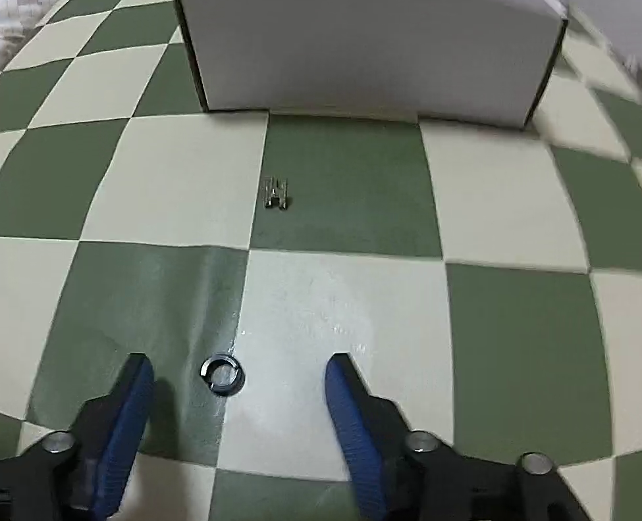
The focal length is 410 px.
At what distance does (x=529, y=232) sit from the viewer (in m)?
0.159

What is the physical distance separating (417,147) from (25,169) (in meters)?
0.197

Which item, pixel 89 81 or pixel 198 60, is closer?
pixel 198 60

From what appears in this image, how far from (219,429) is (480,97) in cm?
17.9

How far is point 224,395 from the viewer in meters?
0.121

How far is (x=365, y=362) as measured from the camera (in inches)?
5.09

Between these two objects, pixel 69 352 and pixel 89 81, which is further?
pixel 89 81

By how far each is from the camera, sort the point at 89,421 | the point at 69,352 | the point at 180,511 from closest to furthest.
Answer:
the point at 89,421 < the point at 180,511 < the point at 69,352

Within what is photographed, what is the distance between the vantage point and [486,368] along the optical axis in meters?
0.130

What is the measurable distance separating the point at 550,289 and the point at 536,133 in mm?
95

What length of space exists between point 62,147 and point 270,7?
12.8cm

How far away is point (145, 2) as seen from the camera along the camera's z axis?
262 mm

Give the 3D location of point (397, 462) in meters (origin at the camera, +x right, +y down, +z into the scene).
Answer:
(0.017, 0.039, 0.072)

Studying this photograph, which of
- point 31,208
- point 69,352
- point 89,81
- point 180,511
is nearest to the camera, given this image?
point 180,511

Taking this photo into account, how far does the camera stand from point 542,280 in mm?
148

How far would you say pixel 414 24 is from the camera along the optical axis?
0.472ft

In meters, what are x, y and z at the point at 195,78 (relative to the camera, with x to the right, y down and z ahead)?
(-0.054, -0.084, 0.166)

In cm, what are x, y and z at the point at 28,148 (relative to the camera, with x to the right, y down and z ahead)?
(-15.7, -6.3, 17.4)

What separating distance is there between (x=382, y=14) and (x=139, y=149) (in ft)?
0.410

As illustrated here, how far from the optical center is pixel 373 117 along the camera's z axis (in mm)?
186

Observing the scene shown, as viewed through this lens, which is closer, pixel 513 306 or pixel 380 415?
pixel 380 415

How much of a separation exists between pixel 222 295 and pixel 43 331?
72 mm

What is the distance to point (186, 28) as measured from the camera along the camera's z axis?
0.142 m
